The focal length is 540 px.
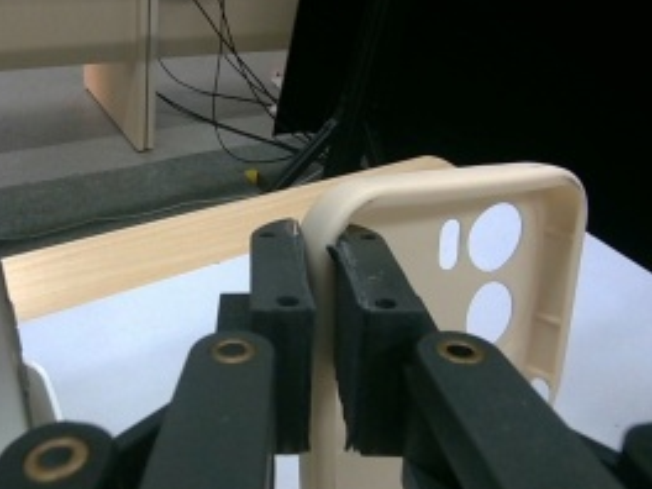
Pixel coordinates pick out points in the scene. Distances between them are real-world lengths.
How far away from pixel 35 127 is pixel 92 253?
1.634 metres

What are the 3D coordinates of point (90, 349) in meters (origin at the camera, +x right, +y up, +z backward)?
(-0.162, -0.072, -0.354)

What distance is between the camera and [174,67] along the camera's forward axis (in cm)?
237.4

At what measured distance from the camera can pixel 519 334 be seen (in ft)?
0.682

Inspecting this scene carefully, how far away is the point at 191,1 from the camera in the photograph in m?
1.574

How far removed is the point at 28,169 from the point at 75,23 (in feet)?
1.587

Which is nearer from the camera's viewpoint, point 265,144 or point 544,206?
point 544,206

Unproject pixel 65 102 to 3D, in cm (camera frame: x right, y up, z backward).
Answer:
(-101.4, 55.3, -197.4)

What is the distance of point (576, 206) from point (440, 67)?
1.252m

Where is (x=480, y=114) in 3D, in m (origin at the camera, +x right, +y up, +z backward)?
(0.359, 0.306, -1.297)

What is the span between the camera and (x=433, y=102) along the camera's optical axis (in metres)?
1.398

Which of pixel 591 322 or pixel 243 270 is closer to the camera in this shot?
pixel 243 270

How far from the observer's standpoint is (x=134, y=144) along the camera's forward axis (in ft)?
5.983

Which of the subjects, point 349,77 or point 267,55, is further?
point 267,55

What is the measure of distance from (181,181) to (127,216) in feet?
0.821

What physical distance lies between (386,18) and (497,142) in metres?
0.432

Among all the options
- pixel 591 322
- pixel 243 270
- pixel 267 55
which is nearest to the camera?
pixel 243 270

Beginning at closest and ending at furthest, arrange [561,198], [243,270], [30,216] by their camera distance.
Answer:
[561,198]
[243,270]
[30,216]

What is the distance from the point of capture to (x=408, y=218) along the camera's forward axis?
0.161 meters

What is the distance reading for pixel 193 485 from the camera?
5.0 cm

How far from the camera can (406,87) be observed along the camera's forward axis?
1456 millimetres

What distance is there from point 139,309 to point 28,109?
1.860 metres

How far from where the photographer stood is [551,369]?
0.678 feet
